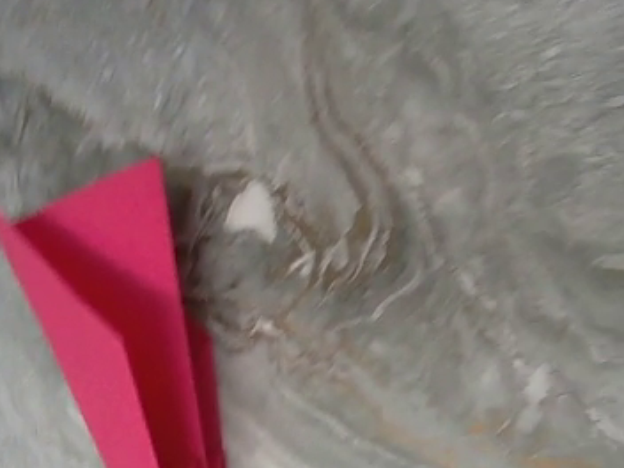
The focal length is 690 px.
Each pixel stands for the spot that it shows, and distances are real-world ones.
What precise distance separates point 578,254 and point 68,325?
161mm

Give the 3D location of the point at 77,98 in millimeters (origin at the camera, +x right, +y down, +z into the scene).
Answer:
(-91, -53, 286)

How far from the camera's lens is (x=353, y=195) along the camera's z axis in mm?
202

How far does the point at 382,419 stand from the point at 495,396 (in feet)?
0.110

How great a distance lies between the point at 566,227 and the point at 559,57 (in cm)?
4.4

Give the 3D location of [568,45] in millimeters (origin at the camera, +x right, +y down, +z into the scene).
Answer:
(65, -48, 170)

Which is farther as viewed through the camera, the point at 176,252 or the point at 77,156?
the point at 77,156

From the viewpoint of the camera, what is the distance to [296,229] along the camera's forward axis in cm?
21.2

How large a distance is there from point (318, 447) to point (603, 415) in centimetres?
8.1

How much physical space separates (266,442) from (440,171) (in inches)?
3.72

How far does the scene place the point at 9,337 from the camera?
0.288 m

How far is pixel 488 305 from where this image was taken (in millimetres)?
172

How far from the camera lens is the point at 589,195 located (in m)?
0.161

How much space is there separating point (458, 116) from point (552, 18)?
35mm

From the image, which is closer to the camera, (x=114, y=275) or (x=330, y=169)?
(x=330, y=169)

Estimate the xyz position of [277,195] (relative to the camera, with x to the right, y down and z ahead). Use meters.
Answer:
(-0.010, -0.012, 0.219)

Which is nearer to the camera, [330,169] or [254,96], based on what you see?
[330,169]

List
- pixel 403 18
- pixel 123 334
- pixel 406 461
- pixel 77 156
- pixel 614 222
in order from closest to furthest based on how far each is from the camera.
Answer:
1. pixel 614 222
2. pixel 406 461
3. pixel 403 18
4. pixel 123 334
5. pixel 77 156

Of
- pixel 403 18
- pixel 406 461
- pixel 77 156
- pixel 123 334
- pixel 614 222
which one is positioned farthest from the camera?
pixel 77 156

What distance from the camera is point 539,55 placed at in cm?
17.4

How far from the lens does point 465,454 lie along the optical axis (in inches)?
6.68

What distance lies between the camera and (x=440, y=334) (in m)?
0.179

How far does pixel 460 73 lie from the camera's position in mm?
187
